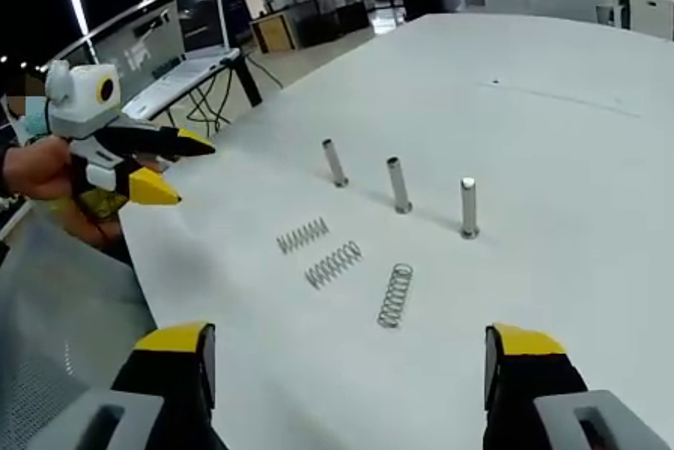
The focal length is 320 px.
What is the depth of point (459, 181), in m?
0.32
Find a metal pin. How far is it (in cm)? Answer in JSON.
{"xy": [402, 206], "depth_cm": 30.9}
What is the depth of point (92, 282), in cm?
31.8
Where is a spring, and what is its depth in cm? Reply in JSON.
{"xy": [346, 256], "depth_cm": 28.9}
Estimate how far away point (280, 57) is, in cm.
452.4
